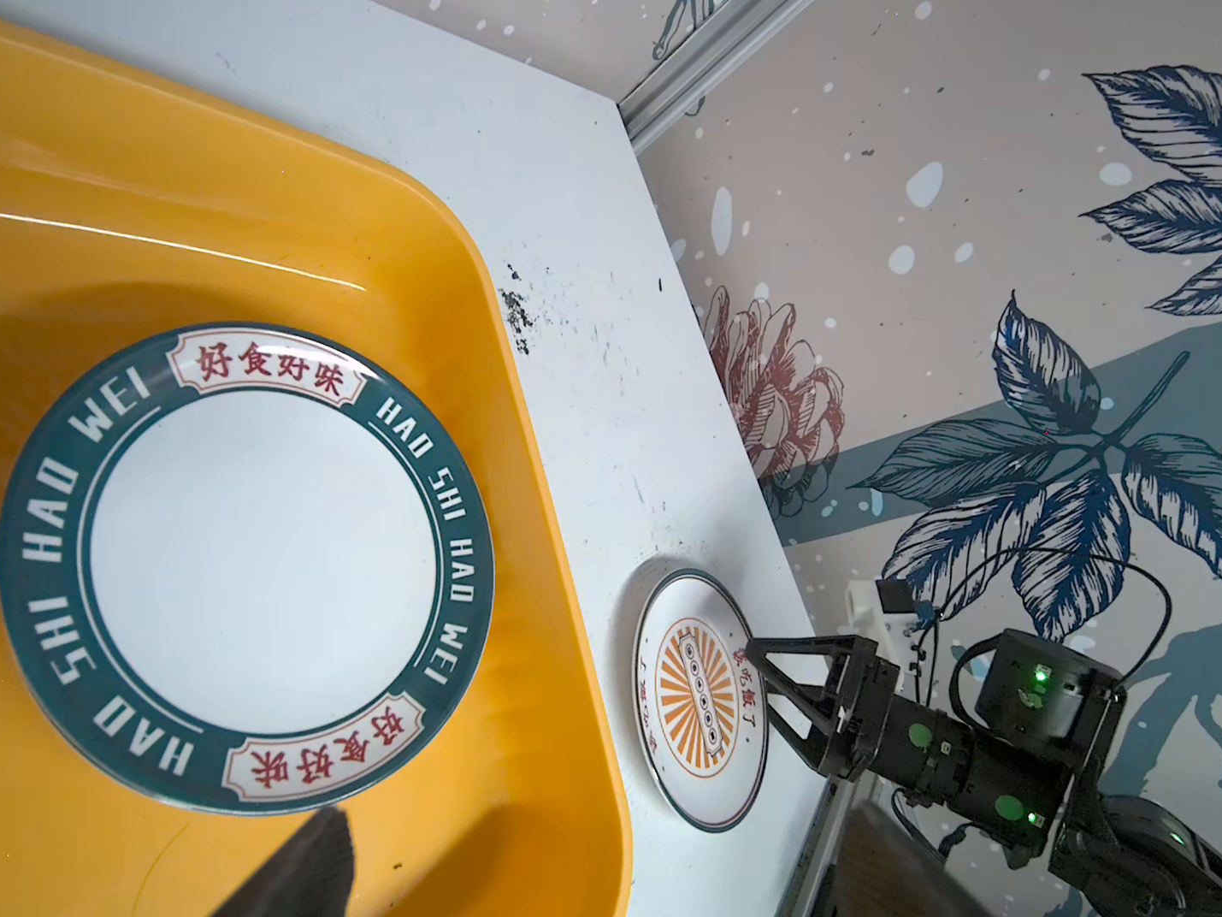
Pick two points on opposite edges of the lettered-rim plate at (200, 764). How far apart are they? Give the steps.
True size ≈ 17.3 cm
Edges: (245, 322), (245, 813)
Size in the image = 813 - 322 = 491 px
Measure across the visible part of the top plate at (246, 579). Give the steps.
True size ≈ 17.3 cm
Edges: (245, 323), (245, 813)
Size in the image = 813 - 323 = 490 px
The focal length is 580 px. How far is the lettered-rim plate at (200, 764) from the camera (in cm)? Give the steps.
Distance from the camera = focal length × true size / size in the image = 580 × 17.3 / 491 = 20.4 cm
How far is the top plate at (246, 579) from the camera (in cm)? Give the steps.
Distance from the camera = focal length × true size / size in the image = 580 × 17.3 / 490 = 20.5 cm
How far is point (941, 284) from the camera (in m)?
0.548
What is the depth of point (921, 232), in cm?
54.7
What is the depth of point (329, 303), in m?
0.303
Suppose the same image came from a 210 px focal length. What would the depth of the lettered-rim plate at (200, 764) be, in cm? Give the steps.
Distance from the camera = focal length × true size / size in the image = 210 × 17.3 / 491 = 7.4 cm
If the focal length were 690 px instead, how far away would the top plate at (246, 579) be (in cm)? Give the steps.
Distance from the camera = focal length × true size / size in the image = 690 × 17.3 / 490 = 24.4 cm
